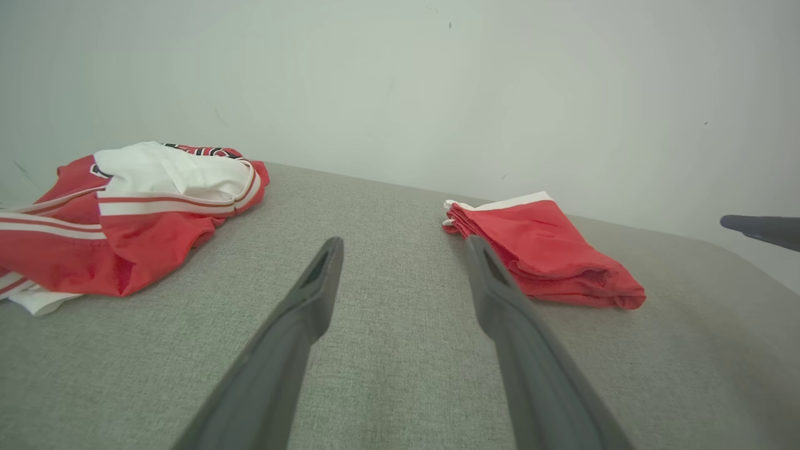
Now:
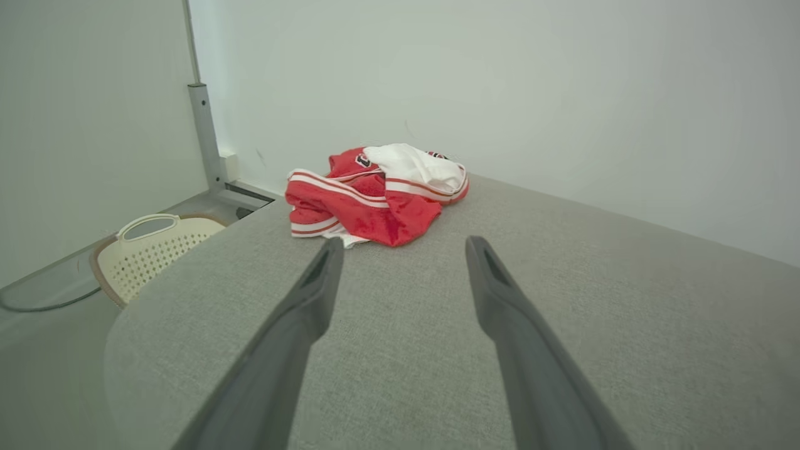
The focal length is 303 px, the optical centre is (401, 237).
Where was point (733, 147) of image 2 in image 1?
[539, 120]
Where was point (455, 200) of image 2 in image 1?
[242, 209]
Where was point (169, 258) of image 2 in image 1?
out of view
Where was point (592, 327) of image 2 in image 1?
[391, 351]
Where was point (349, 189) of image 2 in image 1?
[45, 222]
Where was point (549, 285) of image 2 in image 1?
[346, 304]
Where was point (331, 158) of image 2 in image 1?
[59, 171]
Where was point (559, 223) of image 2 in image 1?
[375, 218]
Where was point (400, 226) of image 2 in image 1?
[131, 264]
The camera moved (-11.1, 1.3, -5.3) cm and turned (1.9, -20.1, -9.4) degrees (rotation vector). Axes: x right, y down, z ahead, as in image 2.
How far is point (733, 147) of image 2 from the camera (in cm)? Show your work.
In image 1: (539, 120)
Lens distortion: too large to triangulate
Depth ≈ 51.4 cm
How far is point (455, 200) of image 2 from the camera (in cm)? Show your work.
In image 1: (242, 209)
Lens distortion: small
With the camera's turn undone = (242, 209) rotated by (-1.9, 20.1, 9.4) degrees = (365, 207)
Disparity in x = 365 − 455 = -90 px
Pixels from centre = 365 − 401 = -36 px
Depth = (focal length × move right − pixels from centre × move ahead) ÷ disparity = (303 × (-11.1) − (-36) × (-5.3)) ÷ (-90) = (-3363.3 − 190.8) ÷ (-90) = -3554.1 ÷ (-90) = 39.5 cm
